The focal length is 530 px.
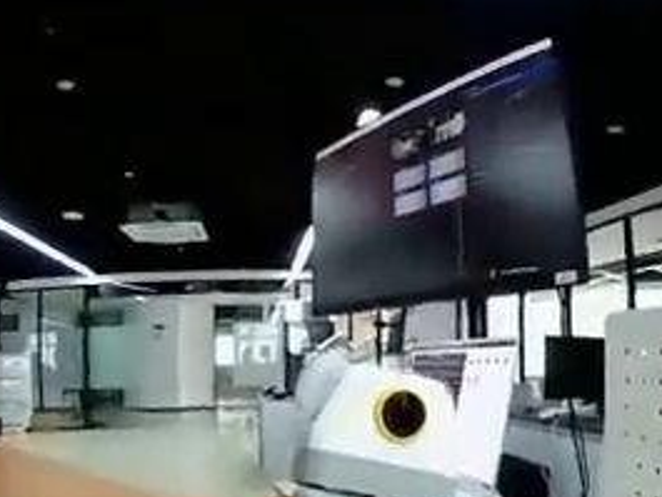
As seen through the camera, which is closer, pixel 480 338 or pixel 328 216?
pixel 480 338

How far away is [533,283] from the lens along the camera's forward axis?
64.2 centimetres

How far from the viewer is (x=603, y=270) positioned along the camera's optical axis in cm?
447.2

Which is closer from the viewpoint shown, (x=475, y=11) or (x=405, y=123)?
(x=405, y=123)

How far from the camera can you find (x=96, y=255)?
552.2cm

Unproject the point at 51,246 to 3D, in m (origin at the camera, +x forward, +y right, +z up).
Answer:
(5.344, -3.094, 0.196)

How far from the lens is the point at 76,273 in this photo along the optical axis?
18.285 feet

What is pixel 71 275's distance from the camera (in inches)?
219.19

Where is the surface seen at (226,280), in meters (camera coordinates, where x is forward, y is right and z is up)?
(5.606, -1.119, -0.324)

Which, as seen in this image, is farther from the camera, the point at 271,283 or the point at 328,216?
the point at 271,283

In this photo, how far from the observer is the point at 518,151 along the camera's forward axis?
0.685 meters

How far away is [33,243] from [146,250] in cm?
133.4

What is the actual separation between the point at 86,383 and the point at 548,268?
5.708 meters

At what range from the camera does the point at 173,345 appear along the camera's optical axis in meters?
5.401

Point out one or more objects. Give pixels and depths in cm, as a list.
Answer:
- dark wall screen [450,188]: 78.8 cm

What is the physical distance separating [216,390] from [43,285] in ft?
8.011

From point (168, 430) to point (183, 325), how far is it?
3.684 ft

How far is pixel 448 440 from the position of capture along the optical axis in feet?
0.774
